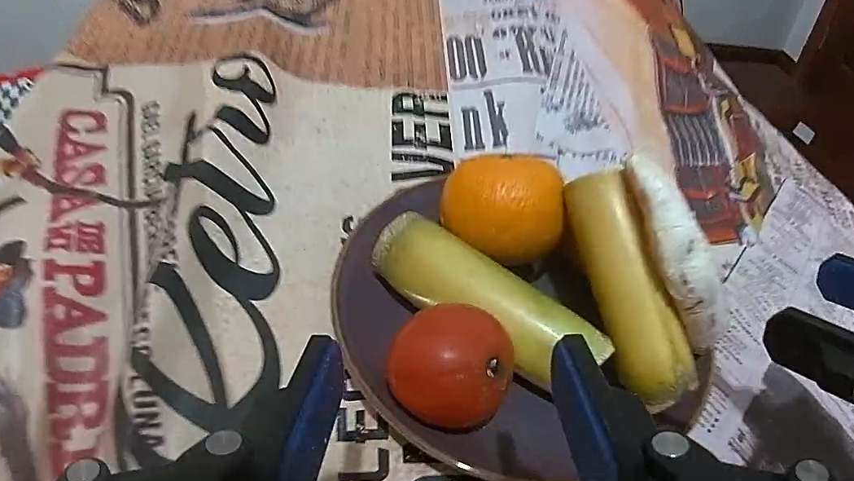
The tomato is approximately 45 mm in width.
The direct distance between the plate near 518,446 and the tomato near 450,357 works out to 55 mm.
